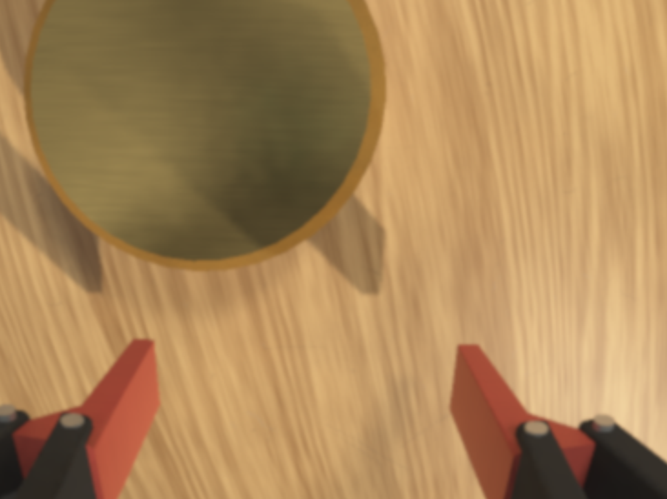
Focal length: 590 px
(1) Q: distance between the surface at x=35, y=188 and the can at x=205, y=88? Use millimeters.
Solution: In the real scene, the surface at x=35, y=188 and the can at x=205, y=88 are separated by 75 mm, point to point.
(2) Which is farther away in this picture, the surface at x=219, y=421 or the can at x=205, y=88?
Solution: Ranking the surface at x=219, y=421 and the can at x=205, y=88 by depth, the farther comes out as the surface at x=219, y=421.
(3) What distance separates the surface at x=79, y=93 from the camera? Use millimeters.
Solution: The camera sees the surface at x=79, y=93 at a depth of 117 mm.
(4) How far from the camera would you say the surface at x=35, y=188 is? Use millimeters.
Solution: The depth at the surface at x=35, y=188 is 158 mm.
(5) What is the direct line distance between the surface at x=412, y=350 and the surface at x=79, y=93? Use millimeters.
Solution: Taking depth into account, the surface at x=412, y=350 and the surface at x=79, y=93 are 122 mm apart.
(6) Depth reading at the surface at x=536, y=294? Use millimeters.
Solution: Looking through the camera, the surface at x=536, y=294 is about 178 mm away.
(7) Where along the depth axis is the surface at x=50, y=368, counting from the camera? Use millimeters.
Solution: The surface at x=50, y=368 sits 177 mm from the camera.
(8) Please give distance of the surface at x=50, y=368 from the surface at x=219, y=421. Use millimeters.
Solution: Going straight from the surface at x=50, y=368 to the surface at x=219, y=421 covers 59 mm.
